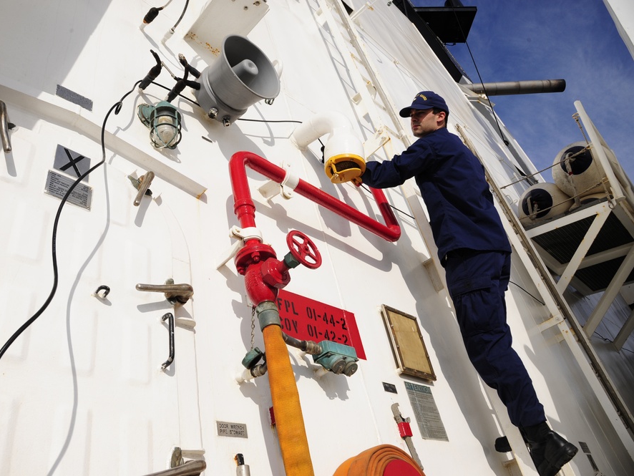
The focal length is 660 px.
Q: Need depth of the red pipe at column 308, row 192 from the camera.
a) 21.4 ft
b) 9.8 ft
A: b)
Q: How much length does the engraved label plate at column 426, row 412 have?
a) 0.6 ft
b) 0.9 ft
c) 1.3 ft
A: b)
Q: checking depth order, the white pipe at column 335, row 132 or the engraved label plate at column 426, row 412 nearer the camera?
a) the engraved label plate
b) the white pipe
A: a)
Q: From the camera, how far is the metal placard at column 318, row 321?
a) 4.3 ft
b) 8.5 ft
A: b)
